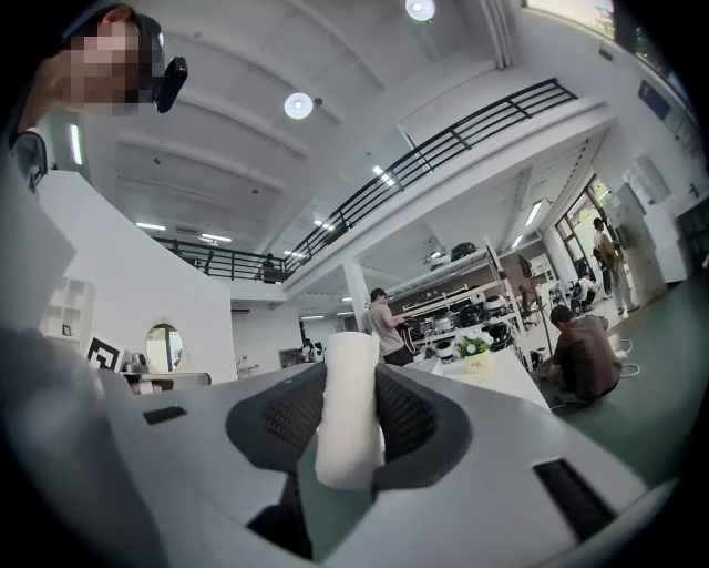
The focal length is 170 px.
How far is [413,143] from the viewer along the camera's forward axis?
3.270m

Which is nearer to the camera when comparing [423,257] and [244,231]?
[423,257]

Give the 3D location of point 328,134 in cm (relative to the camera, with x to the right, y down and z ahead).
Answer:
(-72.0, -418.5, 383.5)

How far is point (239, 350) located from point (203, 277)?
10.603 ft

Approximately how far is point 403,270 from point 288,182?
479.6 centimetres

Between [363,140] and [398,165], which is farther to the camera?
[363,140]

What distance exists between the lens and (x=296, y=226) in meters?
7.147

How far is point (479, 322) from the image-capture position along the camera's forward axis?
1.752m

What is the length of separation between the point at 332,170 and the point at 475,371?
4.688 m

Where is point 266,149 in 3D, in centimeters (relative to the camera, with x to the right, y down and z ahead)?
(-251.0, -380.8, 373.6)

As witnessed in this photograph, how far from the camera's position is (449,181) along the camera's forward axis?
1883 mm

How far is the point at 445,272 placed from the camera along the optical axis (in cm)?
226.5

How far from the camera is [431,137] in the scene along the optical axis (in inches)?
91.29

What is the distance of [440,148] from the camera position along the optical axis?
7.052 feet

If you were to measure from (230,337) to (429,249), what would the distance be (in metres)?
4.361

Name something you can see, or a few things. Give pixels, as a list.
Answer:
- small white cylinder (348, 413)

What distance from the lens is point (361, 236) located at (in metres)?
2.830

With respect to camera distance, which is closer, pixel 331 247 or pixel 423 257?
pixel 331 247
